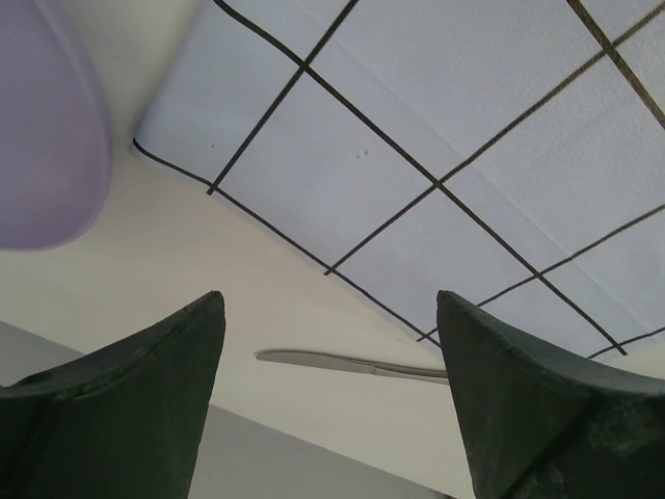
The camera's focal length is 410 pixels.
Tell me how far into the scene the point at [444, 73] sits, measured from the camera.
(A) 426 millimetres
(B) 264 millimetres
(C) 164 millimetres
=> (C) 164 millimetres
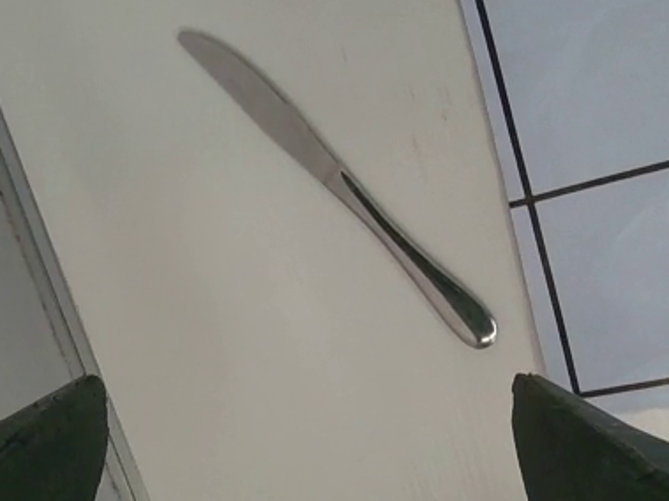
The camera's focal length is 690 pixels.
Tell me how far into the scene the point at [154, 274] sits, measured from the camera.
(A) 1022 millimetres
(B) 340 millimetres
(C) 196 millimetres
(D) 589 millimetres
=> (B) 340 millimetres
